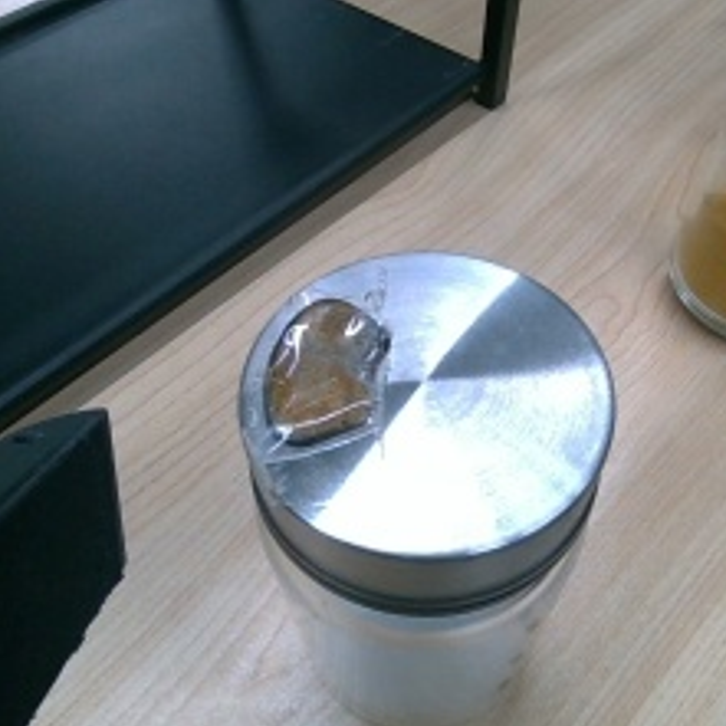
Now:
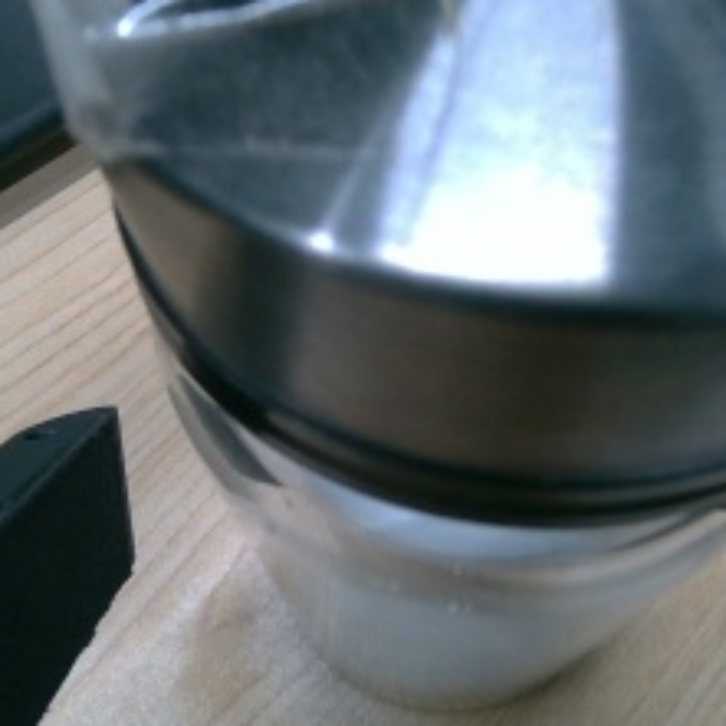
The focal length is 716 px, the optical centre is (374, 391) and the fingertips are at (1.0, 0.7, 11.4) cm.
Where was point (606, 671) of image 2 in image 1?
[524, 705]
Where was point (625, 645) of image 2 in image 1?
[537, 688]
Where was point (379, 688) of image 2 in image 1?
[372, 715]
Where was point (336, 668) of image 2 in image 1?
[344, 703]
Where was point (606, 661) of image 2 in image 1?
[524, 699]
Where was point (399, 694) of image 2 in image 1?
[386, 719]
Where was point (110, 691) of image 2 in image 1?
[194, 723]
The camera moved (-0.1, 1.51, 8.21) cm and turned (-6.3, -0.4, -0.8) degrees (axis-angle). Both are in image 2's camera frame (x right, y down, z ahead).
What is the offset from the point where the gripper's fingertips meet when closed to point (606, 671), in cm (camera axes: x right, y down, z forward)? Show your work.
In image 1: (524, 705)
Lens distortion: small
With the camera's turn undone = (524, 705) rotated by (6.3, 0.4, 0.8) degrees = (519, 617)
Disparity in x = 519 - 606 = -87 px
Pixels from centre = 519 - 374 = 145 px
Depth = (focal length * move right - pixels from centre * move ahead) / disparity = (716 * (-0.1) - 145 * 8.21) / (-87) = (-71.6 - 1190.45) / (-87) = -1262.05 / (-87) = 14.5 cm
Right of the camera = (x - centre x) * depth / focal length = (606 - 374) * 14.5 / 716 = 4.7 cm
Down from the camera = (y - centre y) * depth / focal length = (671 - 391) * 14.5 / 716 = 5.7 cm
Offset = (right, down, depth) - fingertips = (4.7, 5.7, 14.5) - (1.0, 0.7, 11.4) = (3.7, 5.0, 3.1) cm
Between the fingers? no
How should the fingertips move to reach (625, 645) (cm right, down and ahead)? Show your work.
In image 1: (537, 688)
Lens distortion: small
With the camera's turn undone = (537, 688) rotated by (6.3, 0.4, 0.8) degrees = (532, 602)
Disparity in x = 532 - 625 = -93 px
Pixels from centre = 532 - 374 = 158 px
Depth = (focal length * move right - pixels from centre * move ahead) / disparity = (716 * (-0.1) - 158 * 8.21) / (-93) = (-71.6 - 1297.18) / (-93) = -1368.78 / (-93) = 14.7 cm
Right of the camera = (x - centre x) * depth / focal length = (625 - 374) * 14.7 / 716 = 5.2 cm
Down from the camera = (y - centre y) * depth / focal length = (645 - 391) * 14.7 / 716 = 5.2 cm
Offset = (right, down, depth) - fingertips = (5.2, 5.2, 14.7) - (1.0, 0.7, 11.4) = (4.2, 4.5, 3.3) cm
Between the fingers? no
